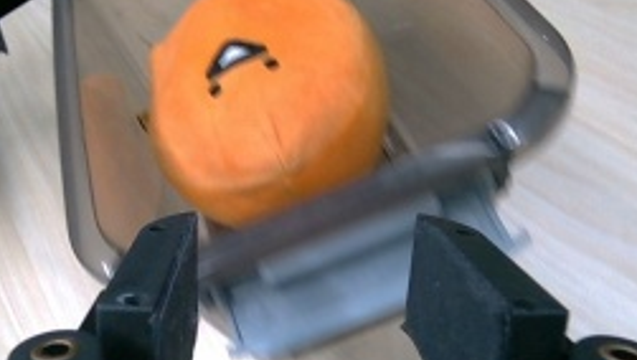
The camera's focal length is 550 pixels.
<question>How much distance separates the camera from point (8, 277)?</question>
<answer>Somewhere near 32.7 cm.</answer>
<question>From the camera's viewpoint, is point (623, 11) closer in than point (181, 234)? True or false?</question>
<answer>False.</answer>
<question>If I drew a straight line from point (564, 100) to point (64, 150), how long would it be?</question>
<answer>About 16.3 cm apart.</answer>
